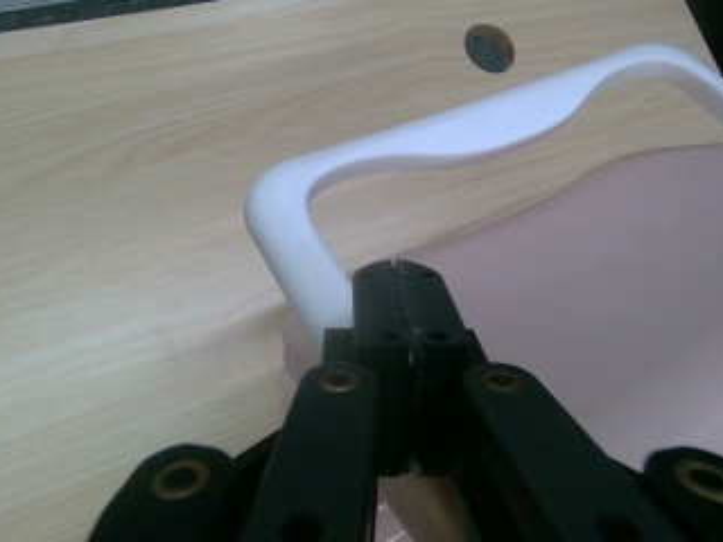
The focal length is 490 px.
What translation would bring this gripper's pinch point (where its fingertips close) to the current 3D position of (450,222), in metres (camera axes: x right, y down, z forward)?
(0.064, -0.046, 0.278)

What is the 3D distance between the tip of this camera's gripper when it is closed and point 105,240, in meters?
0.28

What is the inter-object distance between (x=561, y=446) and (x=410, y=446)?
30mm

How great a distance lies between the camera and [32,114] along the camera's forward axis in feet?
1.07

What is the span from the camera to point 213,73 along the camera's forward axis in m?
0.36

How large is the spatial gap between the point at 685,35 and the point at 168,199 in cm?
52.8

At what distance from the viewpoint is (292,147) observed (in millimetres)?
369

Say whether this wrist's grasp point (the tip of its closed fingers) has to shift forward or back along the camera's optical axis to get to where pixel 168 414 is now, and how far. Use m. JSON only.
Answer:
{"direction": "forward", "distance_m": 0.198}

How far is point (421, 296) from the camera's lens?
0.10m

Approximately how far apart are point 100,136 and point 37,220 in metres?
0.07

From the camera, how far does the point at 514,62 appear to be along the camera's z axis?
44.1cm

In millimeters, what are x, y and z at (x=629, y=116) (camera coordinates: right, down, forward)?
(251, -145, 466)

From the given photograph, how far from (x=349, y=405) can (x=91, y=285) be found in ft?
0.99

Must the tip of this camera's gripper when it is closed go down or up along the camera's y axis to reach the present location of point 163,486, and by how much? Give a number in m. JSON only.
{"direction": "down", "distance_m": 0.018}

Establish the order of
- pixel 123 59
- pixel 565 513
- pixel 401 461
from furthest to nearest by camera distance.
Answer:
1. pixel 123 59
2. pixel 401 461
3. pixel 565 513

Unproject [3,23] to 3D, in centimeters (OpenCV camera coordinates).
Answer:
(-73.7, -50.9, 97.7)

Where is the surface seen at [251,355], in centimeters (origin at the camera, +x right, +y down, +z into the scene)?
(-7.5, 5.8, 33.3)

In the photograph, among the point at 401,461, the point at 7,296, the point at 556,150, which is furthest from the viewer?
the point at 556,150

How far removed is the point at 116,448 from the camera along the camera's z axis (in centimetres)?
30.0

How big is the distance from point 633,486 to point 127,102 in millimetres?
378

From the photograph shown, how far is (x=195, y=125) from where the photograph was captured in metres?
0.35

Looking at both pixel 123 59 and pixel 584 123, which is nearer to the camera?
pixel 123 59

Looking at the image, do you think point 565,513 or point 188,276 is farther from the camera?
point 188,276

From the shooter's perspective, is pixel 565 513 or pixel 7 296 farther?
pixel 7 296

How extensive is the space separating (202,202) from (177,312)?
0.08m

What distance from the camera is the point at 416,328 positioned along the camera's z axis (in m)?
0.08

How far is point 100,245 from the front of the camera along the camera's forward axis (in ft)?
1.05
